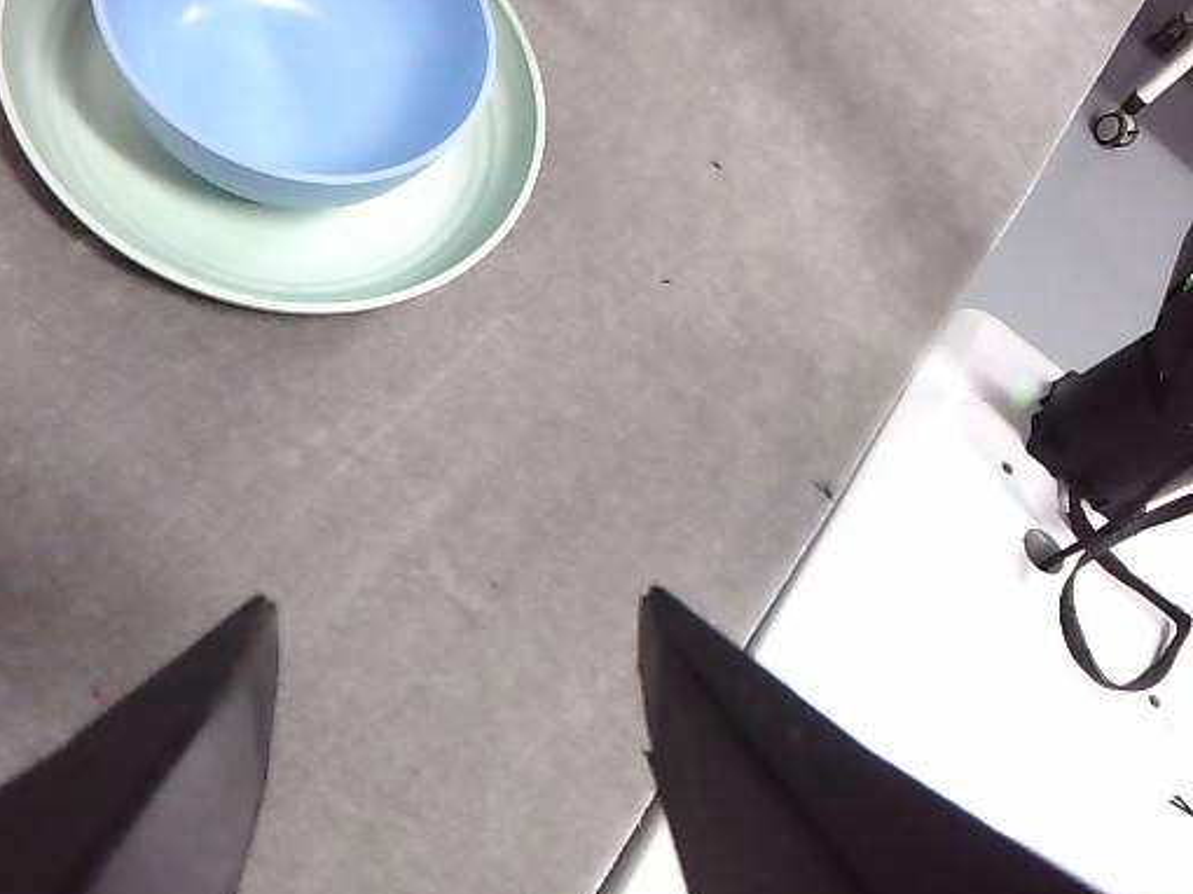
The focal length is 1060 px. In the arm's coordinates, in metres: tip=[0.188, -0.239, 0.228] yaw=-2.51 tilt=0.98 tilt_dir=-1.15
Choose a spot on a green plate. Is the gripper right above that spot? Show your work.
Green plate: at (389, 249)
Where the gripper would land: (240, 891)
Offset right in the picture ≈ 0.028 m
Offset up in the picture ≈ 0.218 m
Picture right, in the arm's axes = (cos(yaw), sin(yaw)) = (cos(-2.51), sin(-2.51)) = (-0.807, -0.590)
Picture up, in the arm's axes = (-sin(yaw), cos(yaw)) = (0.590, -0.807)
Move = offset right × picture right + offset up × picture up = 0.028 × (-0.807, -0.590) + 0.218 × (0.590, -0.807) = (0.106, -0.192) m
Target = tip + move = (0.188, -0.239) + (0.106, -0.192) = (0.294, -0.431) m
Distance to move = √(0.106² + (-0.192)²) = 0.219 m
Lined up (within 0.02 m)? 0.219 ≥ 0.02, so no
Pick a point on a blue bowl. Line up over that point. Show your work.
Blue bowl: at (295, 22)
Where the gripper would land: (240, 891)
Offset right in the picture ≈ -0.018 m (as if seen from straight overhead; perspective puts the point's pixel right of the landing spot)
Offset up in the picture ≈ 0.308 m
Picture right, in the arm's axes = (cos(yaw), sin(yaw)) = (cos(-2.51), sin(-2.51)) = (-0.807, -0.590)
Picture up, in the arm's axes = (-sin(yaw), cos(yaw)) = (0.590, -0.807)
Move = offset right × picture right + offset up × picture up = -0.018 × (-0.807, -0.590) + 0.308 × (0.590, -0.807) = (0.196, -0.238) m
Target = tip + move = (0.188, -0.239) + (0.196, -0.238) = (0.384, -0.477) m
Distance to move = √(0.196² + (-0.238)²) = 0.308 m
Lined up before moving (within 0.02 m)? 0.308 ≥ 0.02, so no
